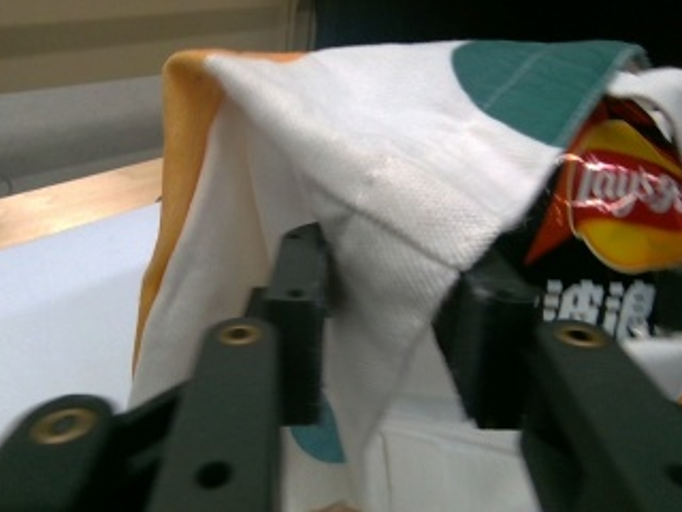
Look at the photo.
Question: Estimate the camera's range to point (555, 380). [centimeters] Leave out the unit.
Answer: 6.6

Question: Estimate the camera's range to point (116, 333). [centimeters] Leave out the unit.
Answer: 27.3

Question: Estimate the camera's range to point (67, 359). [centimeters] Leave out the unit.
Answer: 25.5

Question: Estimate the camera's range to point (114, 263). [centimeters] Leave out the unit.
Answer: 31.6

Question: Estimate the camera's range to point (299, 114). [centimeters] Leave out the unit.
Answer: 10.0

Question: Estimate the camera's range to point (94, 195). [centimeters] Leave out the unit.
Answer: 40.2

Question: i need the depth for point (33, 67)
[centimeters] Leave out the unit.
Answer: 123.5

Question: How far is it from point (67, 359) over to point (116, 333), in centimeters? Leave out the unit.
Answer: 2.9

